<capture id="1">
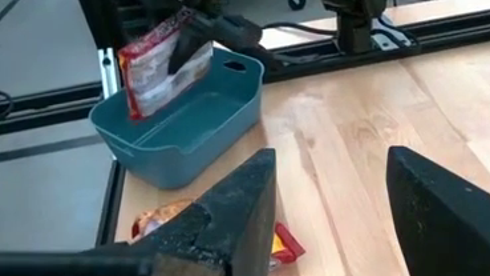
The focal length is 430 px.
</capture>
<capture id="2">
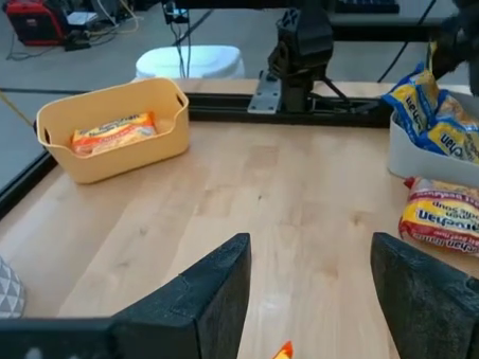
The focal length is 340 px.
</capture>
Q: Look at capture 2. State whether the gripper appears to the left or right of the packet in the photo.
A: Left
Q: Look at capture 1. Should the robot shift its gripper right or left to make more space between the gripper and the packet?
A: Right
